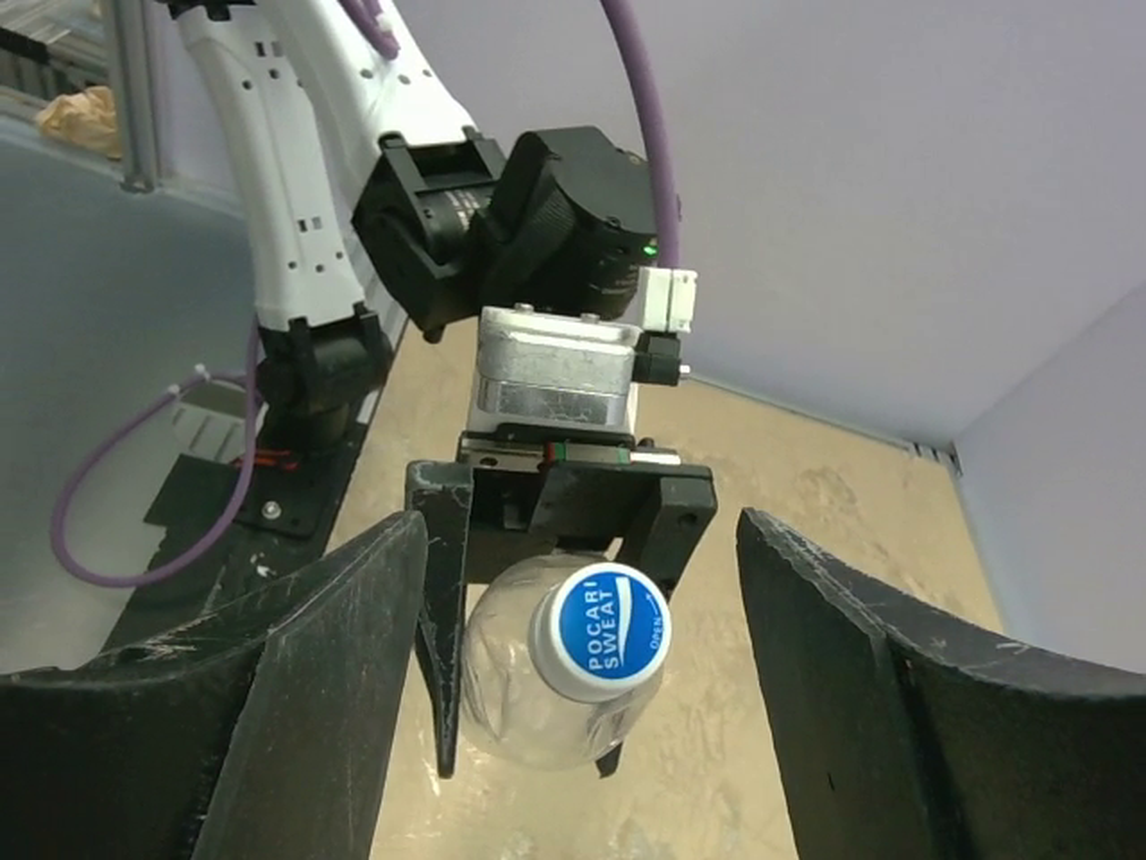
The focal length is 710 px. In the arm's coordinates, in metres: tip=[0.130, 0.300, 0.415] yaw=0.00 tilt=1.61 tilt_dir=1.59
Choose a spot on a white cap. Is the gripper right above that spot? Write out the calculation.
White cap: at (602, 627)
Going straight down, the gripper lands at: (546, 582)
Offset right in the image ≈ 0.013 m
Offset up in the image ≈ -0.011 m
Image right, in the arm's axes = (cos(yaw), sin(yaw)) = (cos(0.00), sin(0.00)) = (1.000, 0.000)
Image up, in the arm's axes = (-sin(yaw), cos(yaw)) = (0.000, 1.000)
Move = offset right × image right + offset up × image up = 0.013 × (1.000, 0.000) + (-0.011) × (0.000, 1.000) = (0.013, -0.011) m
Target = tip + move = (0.130, 0.300) + (0.013, -0.011) = (0.143, 0.289) m
Distance to move = √(0.013² + (-0.011)²) = 0.017 m
Lined up (within 0.02 m)? 0.017 < 0.02, so yes
